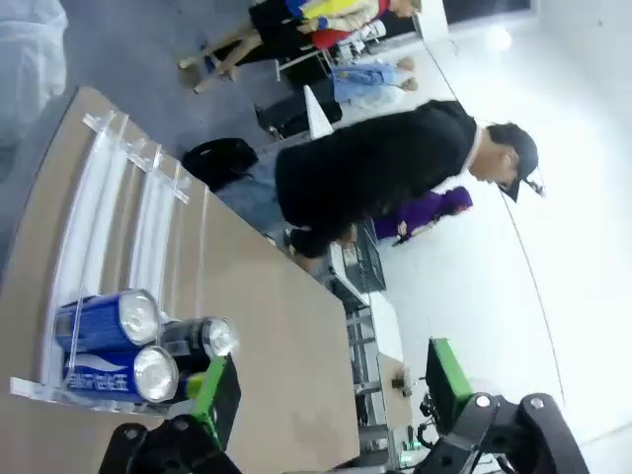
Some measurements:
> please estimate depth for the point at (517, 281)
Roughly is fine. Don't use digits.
Thirteen feet
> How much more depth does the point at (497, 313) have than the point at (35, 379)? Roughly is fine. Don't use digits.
Twelve feet
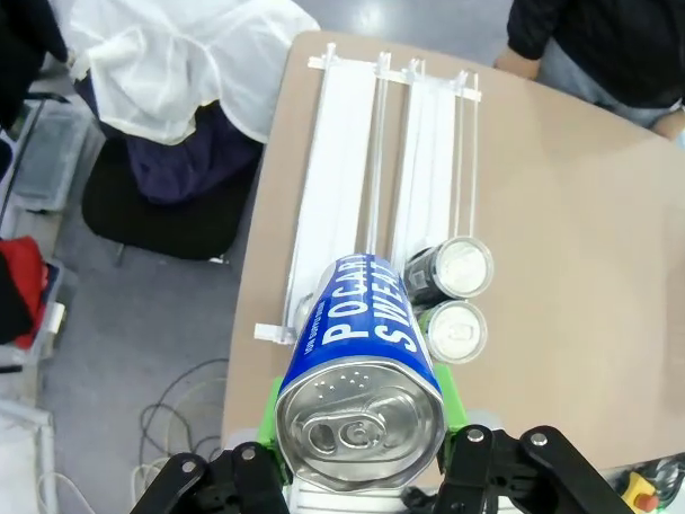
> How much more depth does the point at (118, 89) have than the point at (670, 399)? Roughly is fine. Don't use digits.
One foot
